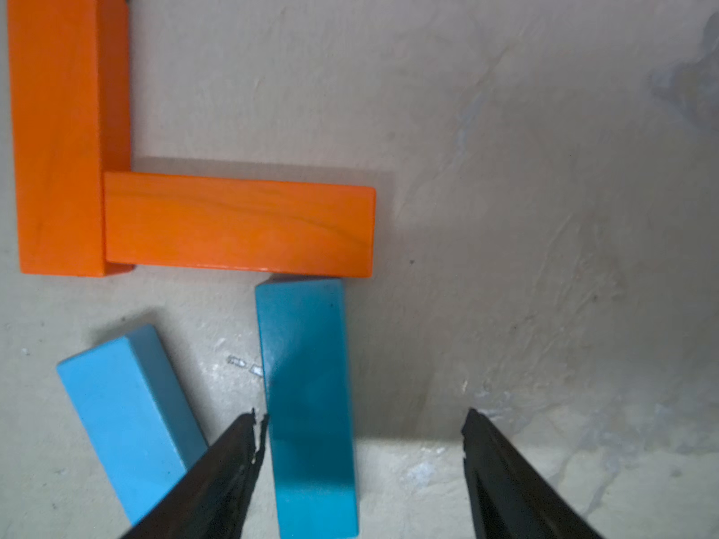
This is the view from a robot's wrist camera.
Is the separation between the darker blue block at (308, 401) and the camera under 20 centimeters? Yes
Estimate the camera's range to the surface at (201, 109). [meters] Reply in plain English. Relative to the camera, the surface at (201, 109) sits at a depth of 0.110 meters.
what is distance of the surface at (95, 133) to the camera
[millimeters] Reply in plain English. In camera coordinates, the surface at (95, 133) has a depth of 99 millimeters.
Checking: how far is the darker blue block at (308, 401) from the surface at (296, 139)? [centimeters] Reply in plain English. The direct distance between the darker blue block at (308, 401) and the surface at (296, 139) works out to 8.7 centimeters.
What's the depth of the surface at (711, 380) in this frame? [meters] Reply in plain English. The surface at (711, 380) sits 0.120 meters from the camera.
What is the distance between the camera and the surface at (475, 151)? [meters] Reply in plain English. The range from the camera to the surface at (475, 151) is 0.112 meters.
